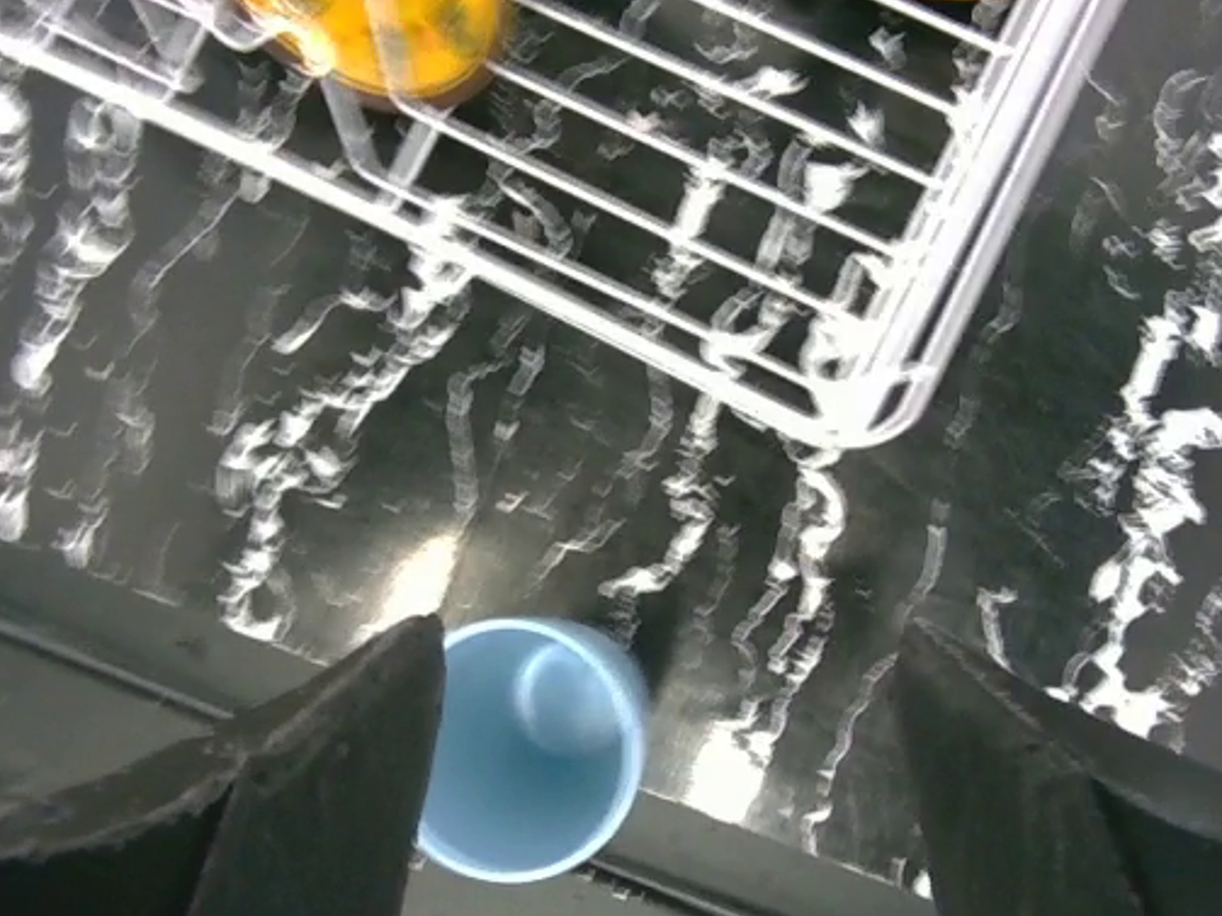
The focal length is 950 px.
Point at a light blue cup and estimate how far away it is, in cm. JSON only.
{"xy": [540, 749], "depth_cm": 38.2}
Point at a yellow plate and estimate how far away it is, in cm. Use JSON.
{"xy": [394, 8], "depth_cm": 34.7}
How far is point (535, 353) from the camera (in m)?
0.394
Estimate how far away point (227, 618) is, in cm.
40.4
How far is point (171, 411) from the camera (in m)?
0.408
